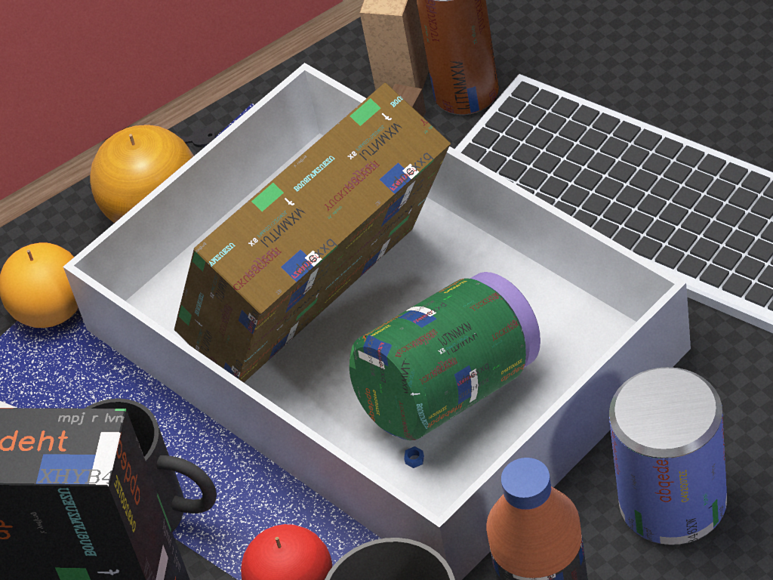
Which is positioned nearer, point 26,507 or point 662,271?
point 26,507

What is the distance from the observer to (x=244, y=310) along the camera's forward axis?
1617 millimetres

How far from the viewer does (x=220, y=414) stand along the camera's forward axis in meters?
1.705

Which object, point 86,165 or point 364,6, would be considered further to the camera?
point 86,165

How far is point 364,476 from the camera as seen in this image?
158.0cm

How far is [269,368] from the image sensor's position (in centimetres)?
174.3

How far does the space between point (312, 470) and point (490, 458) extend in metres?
0.127

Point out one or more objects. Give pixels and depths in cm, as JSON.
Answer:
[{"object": "nut", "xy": [411, 453], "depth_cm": 167.1}, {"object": "key", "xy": [200, 137], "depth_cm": 190.9}]

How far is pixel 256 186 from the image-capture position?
186.3 cm

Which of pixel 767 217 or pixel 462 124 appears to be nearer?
pixel 767 217

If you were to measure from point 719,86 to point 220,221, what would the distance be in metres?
0.411

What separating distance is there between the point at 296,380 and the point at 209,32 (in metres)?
1.364

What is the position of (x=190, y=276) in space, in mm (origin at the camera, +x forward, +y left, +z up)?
(1647, 138, 10)

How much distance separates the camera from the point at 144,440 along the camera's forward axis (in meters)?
1.664

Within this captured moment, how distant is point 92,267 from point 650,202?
16.69 inches

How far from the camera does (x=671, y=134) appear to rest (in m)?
1.823

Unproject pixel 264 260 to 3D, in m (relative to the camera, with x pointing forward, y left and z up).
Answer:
(1.616, 0.084, 0.020)

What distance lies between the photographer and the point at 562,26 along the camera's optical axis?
1937 mm
